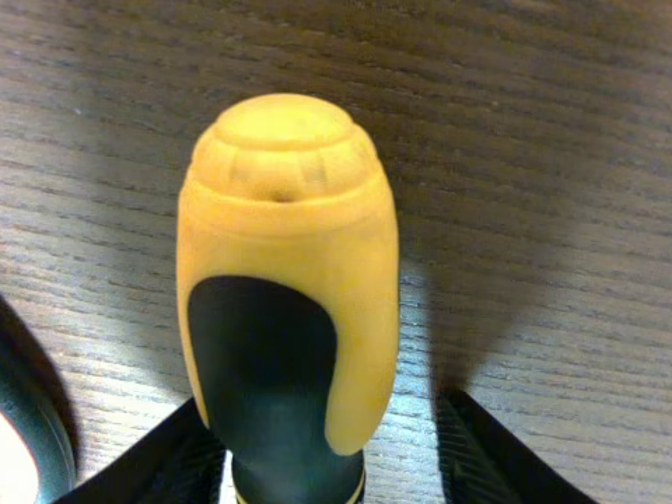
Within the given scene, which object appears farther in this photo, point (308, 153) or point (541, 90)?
point (541, 90)

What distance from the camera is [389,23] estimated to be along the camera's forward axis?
6.2 centimetres

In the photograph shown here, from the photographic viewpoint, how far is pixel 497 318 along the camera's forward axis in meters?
0.084

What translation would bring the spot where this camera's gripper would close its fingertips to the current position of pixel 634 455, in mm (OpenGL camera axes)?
(67, -11, -5)

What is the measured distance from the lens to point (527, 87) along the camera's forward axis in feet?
0.215

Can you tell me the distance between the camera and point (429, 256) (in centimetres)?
7.8

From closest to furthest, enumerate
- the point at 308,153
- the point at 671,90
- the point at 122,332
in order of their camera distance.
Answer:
the point at 308,153
the point at 671,90
the point at 122,332

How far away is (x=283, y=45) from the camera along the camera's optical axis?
6.3 cm

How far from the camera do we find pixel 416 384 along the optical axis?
91 mm

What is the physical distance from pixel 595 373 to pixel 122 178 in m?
0.094

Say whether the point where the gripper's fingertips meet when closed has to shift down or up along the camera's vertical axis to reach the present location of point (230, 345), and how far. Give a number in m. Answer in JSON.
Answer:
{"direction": "up", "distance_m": 0.023}

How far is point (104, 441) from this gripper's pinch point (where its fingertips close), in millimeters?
51

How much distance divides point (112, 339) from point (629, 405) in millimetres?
105

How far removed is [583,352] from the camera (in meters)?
0.087

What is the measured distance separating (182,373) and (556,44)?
8.6cm

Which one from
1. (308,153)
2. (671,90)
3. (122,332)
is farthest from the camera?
(122,332)

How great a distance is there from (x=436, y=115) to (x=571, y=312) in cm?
4.5

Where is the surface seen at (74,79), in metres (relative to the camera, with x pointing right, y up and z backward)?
(-0.038, 0.025, -0.066)

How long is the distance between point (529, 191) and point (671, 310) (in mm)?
38

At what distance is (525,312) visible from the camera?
8.3 cm

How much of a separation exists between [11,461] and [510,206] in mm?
103

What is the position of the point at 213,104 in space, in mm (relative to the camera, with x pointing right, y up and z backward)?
(-18, 22, -67)

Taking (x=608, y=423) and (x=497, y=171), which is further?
(x=608, y=423)

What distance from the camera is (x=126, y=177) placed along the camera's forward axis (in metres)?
0.072

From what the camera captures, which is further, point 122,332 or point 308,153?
point 122,332

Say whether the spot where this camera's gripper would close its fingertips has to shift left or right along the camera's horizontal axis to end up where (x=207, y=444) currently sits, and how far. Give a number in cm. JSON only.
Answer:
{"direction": "left", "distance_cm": 2.2}

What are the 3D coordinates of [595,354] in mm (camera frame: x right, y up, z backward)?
(50, -20, -87)
